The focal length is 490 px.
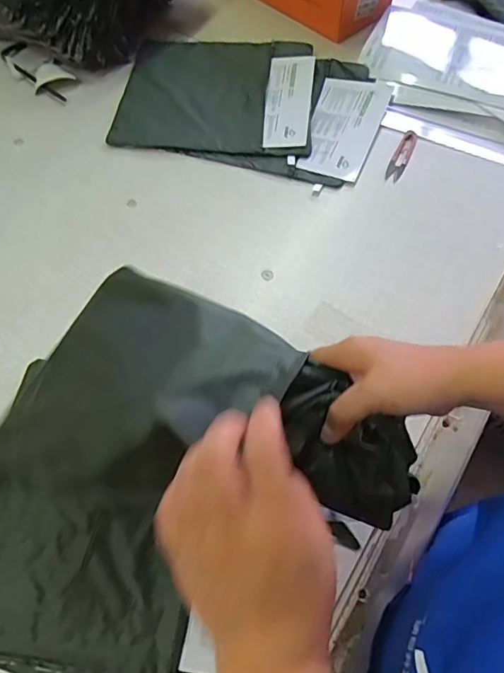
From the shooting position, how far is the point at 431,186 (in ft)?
2.26

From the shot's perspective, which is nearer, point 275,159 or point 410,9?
point 275,159

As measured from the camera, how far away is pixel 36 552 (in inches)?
18.06

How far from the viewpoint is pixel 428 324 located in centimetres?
58.8

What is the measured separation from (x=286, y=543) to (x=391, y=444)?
12.6cm

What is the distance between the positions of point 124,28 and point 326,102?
1.140ft

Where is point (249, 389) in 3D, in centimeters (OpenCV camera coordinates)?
(-0.2, 3.6, 34.1)

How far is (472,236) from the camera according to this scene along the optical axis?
0.65 metres

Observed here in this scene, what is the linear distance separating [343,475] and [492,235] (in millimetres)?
447

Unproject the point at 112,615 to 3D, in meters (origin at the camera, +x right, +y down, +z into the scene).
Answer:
(-0.121, 0.240, 0.435)

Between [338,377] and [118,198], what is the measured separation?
0.44 meters

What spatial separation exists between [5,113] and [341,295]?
1.986 feet

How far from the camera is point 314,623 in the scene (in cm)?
24.7

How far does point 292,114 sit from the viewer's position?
0.73 meters

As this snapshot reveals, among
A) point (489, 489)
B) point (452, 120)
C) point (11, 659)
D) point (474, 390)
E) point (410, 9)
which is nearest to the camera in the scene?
point (474, 390)

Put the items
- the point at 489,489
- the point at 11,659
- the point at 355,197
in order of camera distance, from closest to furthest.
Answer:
1. the point at 11,659
2. the point at 489,489
3. the point at 355,197

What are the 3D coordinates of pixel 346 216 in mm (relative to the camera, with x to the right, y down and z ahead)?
(127, -160, 652)

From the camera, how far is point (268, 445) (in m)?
0.27

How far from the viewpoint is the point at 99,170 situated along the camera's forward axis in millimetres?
692

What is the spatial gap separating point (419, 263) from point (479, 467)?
25.2cm

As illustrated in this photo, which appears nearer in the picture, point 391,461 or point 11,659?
point 391,461

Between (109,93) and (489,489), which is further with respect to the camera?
(109,93)

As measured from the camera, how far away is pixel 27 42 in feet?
2.62
